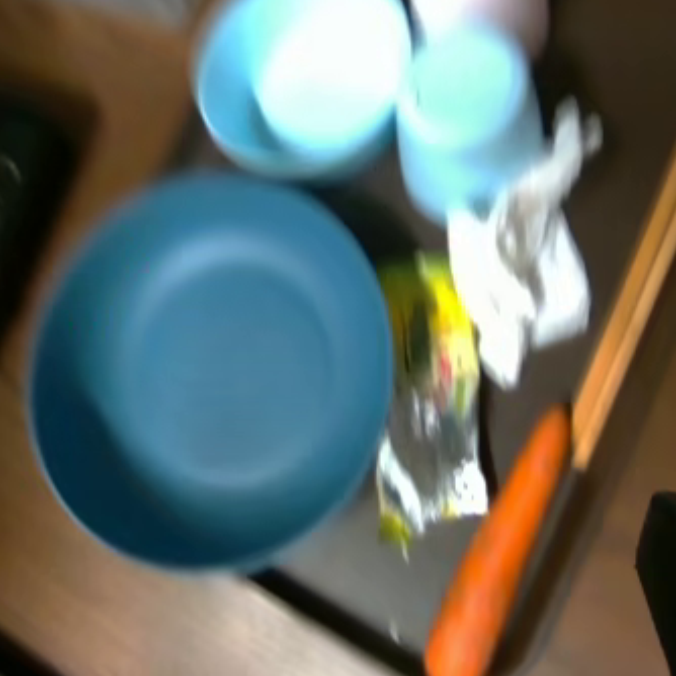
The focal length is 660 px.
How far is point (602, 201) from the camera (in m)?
0.330
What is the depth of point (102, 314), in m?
0.379
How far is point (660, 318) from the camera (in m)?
0.305
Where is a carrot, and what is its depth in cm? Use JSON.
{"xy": [462, 638], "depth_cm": 28.5}
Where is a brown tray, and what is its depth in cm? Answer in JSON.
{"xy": [646, 21], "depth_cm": 33.9}
